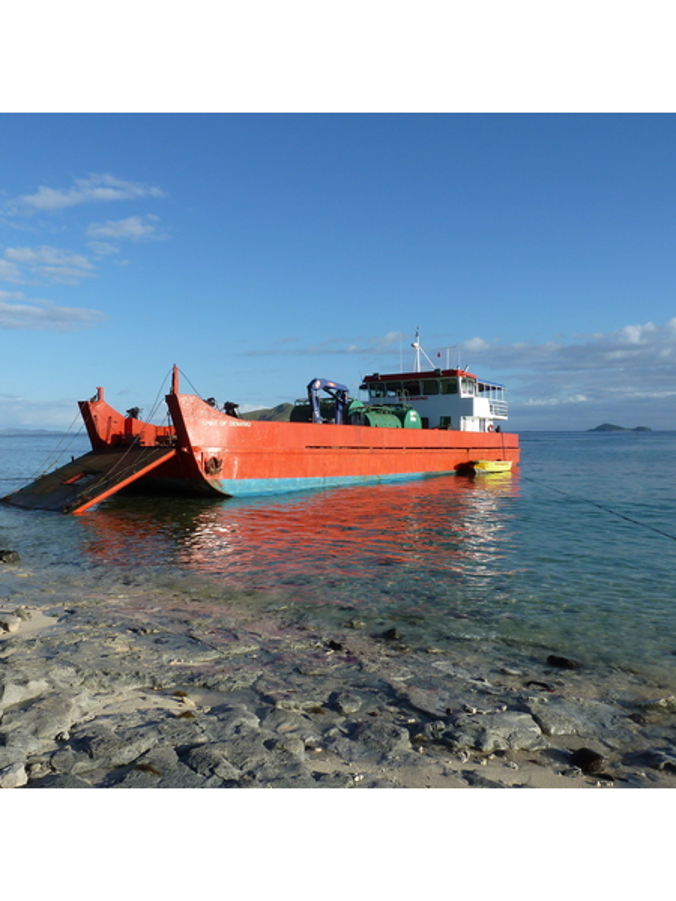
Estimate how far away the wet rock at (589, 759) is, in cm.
403.1
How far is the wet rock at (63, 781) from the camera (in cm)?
349.2
